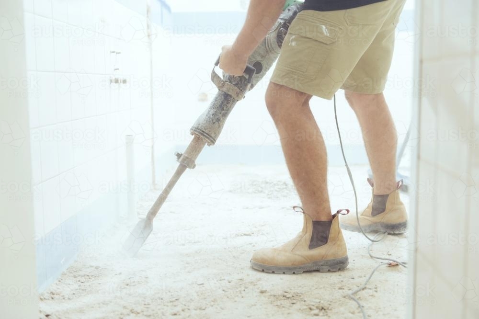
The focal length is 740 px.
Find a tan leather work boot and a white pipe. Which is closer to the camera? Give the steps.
Tan leather work boot: at (307, 250), depth ≈ 237.0 cm
White pipe: at (131, 179), depth ≈ 296.0 cm
Depths: 237.0 < 296.0
Closer: tan leather work boot
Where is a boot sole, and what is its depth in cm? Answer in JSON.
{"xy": [304, 267], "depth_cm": 236.1}
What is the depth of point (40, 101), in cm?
220.7
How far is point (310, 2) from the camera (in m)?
2.235
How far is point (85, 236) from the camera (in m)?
2.577
